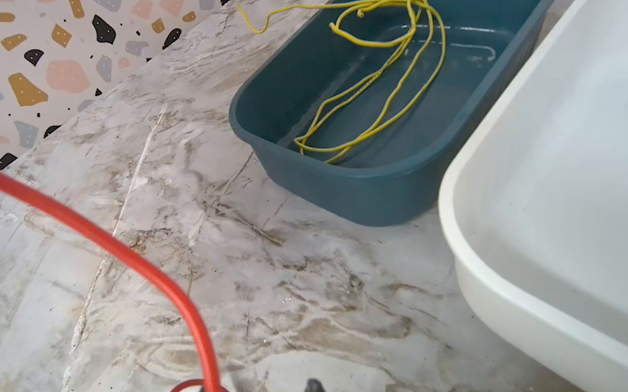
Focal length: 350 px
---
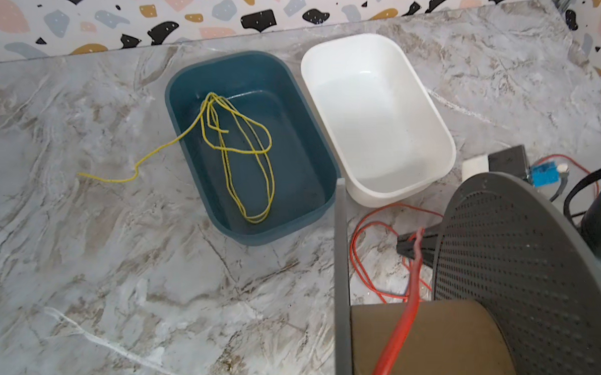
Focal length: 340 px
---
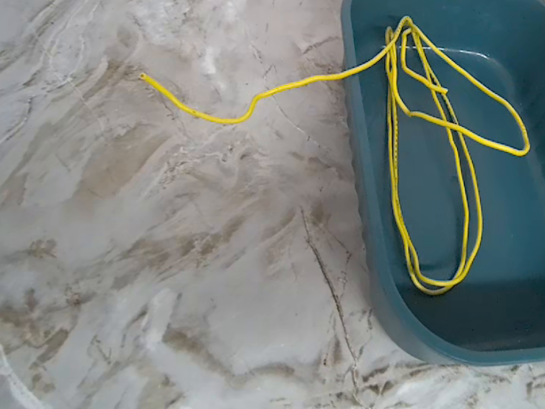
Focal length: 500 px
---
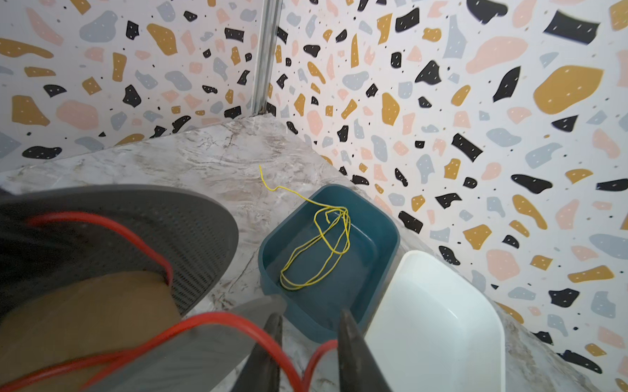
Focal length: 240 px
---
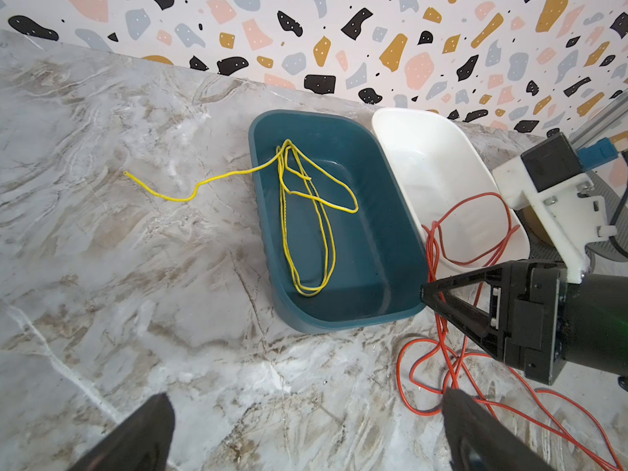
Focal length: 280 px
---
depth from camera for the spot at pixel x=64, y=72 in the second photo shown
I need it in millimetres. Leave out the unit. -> 558
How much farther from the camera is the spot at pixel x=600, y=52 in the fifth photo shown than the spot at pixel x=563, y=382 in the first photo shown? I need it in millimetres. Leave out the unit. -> 376
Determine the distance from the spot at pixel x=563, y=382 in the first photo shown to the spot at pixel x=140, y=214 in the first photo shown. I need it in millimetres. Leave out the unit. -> 314
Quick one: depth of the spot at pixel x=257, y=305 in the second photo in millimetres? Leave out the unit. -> 422
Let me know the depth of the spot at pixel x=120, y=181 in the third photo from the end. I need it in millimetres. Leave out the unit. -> 316
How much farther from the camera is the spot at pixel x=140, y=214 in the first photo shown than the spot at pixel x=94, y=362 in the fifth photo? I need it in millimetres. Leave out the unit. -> 89
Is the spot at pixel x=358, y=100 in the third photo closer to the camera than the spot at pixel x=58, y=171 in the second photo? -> Yes.
